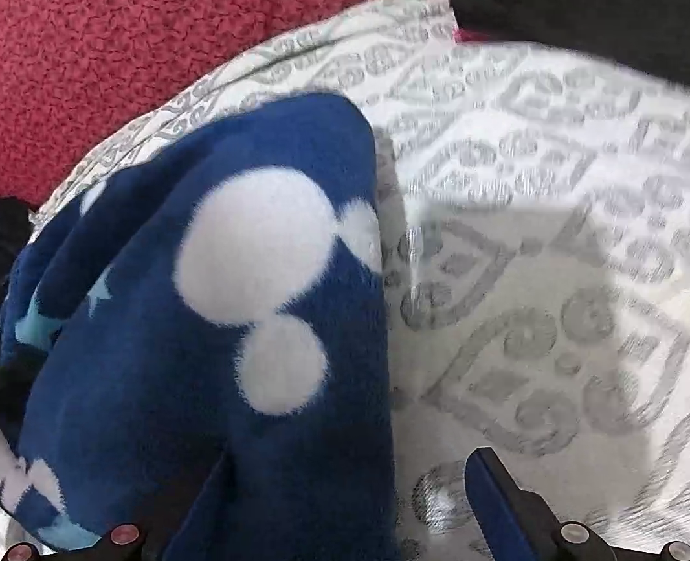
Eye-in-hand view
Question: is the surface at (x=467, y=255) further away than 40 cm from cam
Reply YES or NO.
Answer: NO.

